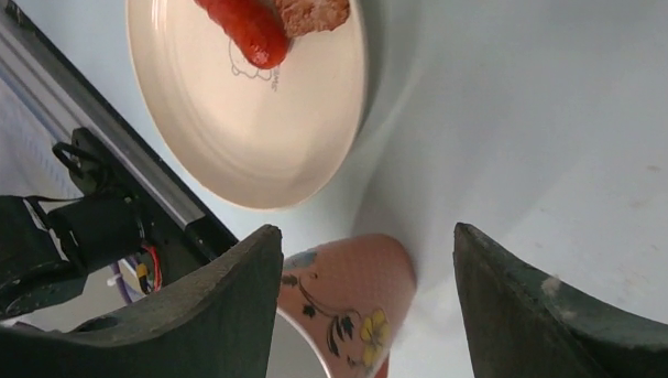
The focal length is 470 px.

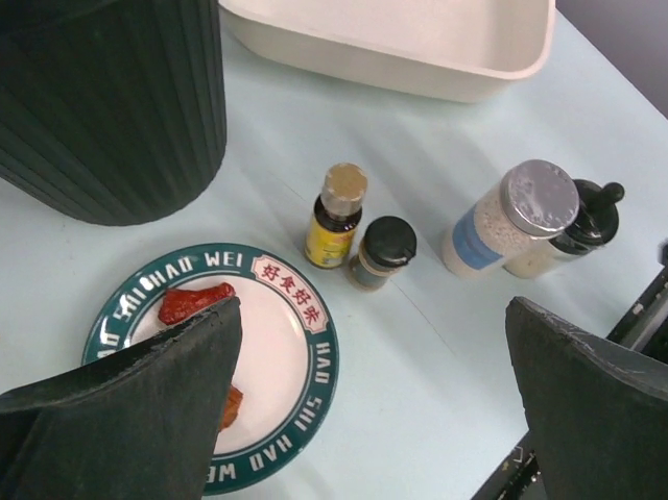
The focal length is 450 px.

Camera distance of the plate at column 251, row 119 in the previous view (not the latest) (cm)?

32.6

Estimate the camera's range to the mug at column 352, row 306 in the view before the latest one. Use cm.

22.7

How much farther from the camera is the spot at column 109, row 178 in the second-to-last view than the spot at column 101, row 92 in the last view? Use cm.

21.2

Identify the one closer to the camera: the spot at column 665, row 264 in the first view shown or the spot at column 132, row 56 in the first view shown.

spot at column 665, row 264 in the first view shown

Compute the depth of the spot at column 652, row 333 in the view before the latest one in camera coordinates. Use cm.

5.8

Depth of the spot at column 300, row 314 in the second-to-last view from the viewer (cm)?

21.0

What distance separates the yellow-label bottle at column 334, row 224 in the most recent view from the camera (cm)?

32.8

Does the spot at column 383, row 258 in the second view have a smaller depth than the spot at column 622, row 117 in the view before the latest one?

No.

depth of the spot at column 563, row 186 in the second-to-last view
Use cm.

21.7

